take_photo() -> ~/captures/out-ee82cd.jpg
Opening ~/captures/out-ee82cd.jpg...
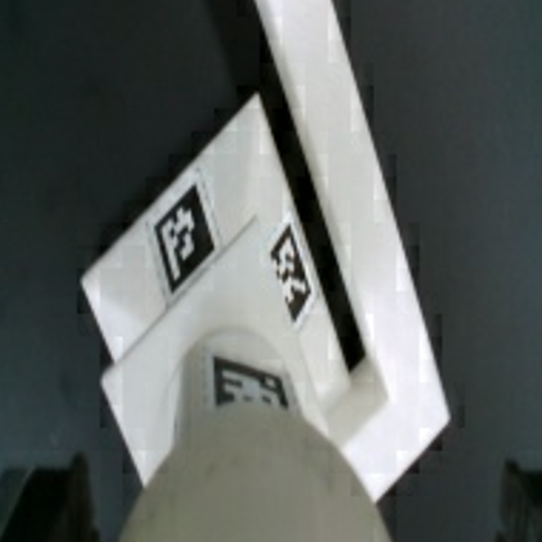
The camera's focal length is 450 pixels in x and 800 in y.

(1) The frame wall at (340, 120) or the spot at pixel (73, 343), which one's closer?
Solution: frame wall at (340, 120)
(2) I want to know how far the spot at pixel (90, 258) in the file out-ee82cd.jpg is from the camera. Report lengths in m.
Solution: 0.192
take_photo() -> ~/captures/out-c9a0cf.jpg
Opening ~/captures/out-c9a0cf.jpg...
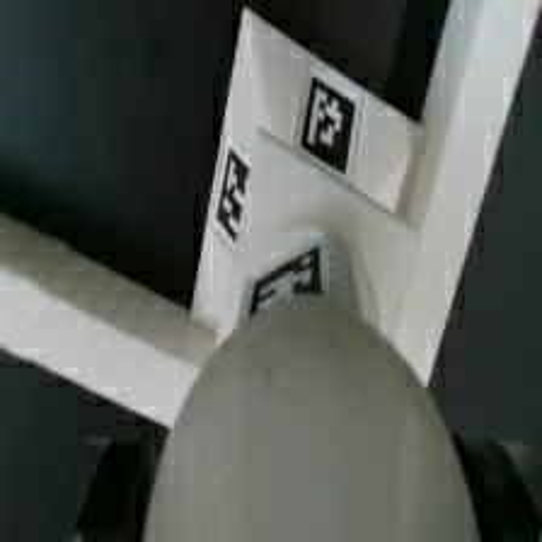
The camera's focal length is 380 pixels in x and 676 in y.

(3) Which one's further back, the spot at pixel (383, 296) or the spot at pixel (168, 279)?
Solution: spot at pixel (168, 279)
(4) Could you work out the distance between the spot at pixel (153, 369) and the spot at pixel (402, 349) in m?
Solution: 0.111
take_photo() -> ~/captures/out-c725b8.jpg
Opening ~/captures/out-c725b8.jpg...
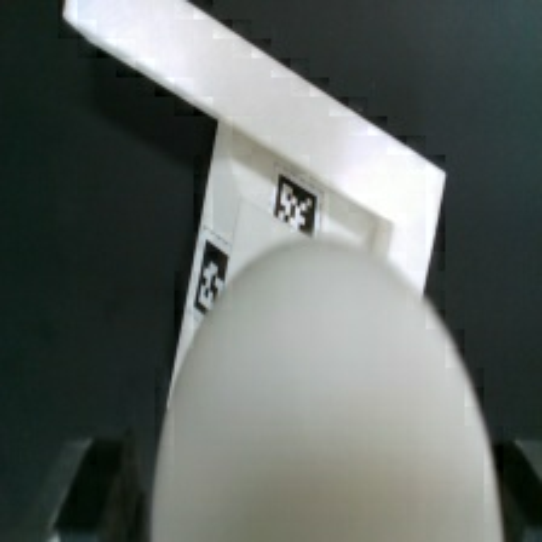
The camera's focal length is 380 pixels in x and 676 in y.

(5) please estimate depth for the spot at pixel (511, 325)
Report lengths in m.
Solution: 0.220
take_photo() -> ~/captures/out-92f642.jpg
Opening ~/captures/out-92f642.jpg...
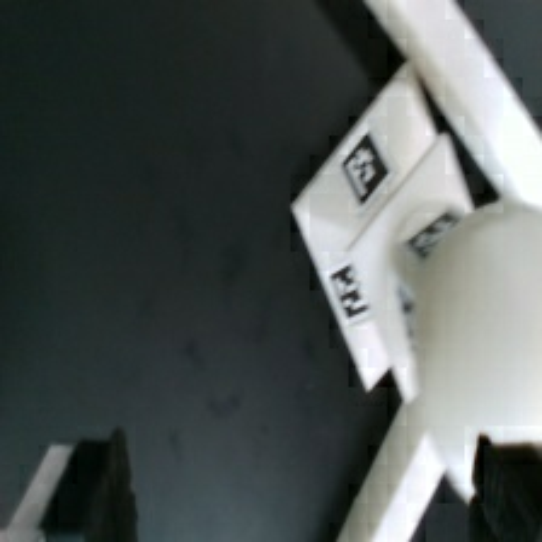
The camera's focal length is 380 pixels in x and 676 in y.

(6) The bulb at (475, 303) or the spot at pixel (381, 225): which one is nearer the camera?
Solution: bulb at (475, 303)
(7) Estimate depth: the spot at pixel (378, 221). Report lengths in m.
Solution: 0.183
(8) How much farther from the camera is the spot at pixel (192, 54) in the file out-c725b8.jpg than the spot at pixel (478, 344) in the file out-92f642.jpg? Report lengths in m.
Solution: 0.037
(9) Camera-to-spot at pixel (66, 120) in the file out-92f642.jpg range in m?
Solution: 0.231
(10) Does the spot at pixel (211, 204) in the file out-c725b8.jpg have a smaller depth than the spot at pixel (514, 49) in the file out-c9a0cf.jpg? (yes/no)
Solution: No
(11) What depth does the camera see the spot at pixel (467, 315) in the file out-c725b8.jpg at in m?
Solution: 0.217
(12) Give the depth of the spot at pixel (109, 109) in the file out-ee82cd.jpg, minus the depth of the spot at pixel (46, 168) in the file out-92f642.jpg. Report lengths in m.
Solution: -0.049
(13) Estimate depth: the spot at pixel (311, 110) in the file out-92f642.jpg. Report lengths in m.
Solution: 0.237
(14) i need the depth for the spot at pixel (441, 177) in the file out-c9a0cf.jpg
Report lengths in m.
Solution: 0.156
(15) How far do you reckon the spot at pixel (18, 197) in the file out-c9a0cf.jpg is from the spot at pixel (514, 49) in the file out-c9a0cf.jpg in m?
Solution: 0.219
